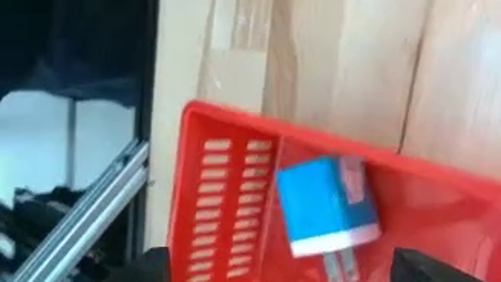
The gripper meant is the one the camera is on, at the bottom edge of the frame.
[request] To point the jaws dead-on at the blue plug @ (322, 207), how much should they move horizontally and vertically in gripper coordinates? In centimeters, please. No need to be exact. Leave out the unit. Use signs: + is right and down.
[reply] (2, 2)
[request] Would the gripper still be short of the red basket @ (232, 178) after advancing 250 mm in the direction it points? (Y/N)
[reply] N.
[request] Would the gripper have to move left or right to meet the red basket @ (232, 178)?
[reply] left
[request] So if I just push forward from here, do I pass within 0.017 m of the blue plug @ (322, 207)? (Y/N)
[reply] N.
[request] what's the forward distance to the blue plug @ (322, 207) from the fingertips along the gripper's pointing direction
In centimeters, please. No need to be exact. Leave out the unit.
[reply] 9
